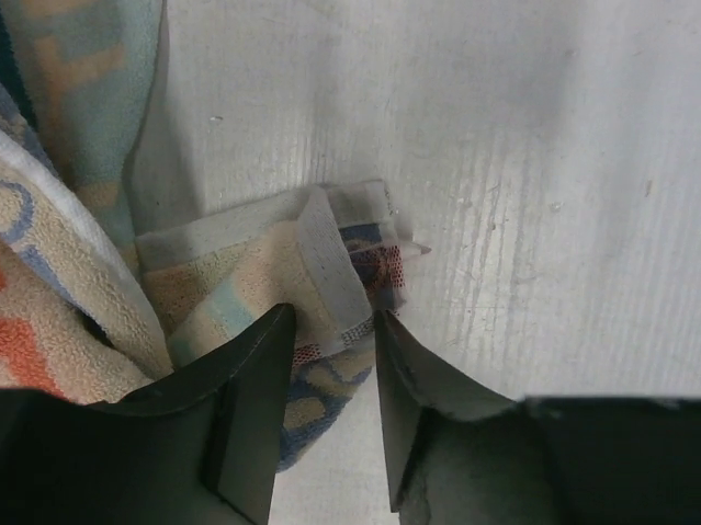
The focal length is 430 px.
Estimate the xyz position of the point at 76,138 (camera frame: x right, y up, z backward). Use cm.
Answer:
(-11.0, 5.0, -17.1)

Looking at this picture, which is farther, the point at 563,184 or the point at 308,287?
the point at 563,184

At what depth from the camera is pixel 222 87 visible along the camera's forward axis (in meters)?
0.165

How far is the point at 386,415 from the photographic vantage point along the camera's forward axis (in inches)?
4.44

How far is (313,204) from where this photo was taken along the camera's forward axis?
15.0 centimetres

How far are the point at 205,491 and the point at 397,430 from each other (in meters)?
0.038

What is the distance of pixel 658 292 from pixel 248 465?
6.67 inches

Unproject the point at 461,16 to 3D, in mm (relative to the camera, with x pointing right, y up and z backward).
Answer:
(40, 88, -154)

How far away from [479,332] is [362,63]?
11.6 centimetres

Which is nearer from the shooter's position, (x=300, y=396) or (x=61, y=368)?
(x=61, y=368)

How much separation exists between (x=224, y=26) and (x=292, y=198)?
6.8cm

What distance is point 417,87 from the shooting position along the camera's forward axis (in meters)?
0.160

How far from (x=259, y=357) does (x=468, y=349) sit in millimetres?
110

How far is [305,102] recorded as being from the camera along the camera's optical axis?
6.45 inches

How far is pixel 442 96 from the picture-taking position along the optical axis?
0.526ft

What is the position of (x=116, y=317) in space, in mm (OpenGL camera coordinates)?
(-73, -17, -133)

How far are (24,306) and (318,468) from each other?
0.457ft

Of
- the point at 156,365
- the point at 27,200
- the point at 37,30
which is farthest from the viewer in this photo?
the point at 37,30

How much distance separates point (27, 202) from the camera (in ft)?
0.390

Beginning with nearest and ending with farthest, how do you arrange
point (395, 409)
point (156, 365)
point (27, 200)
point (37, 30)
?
point (395, 409) → point (27, 200) → point (156, 365) → point (37, 30)

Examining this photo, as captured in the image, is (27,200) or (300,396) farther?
(300,396)

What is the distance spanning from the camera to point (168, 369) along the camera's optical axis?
14.7cm

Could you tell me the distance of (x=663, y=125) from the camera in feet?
0.517
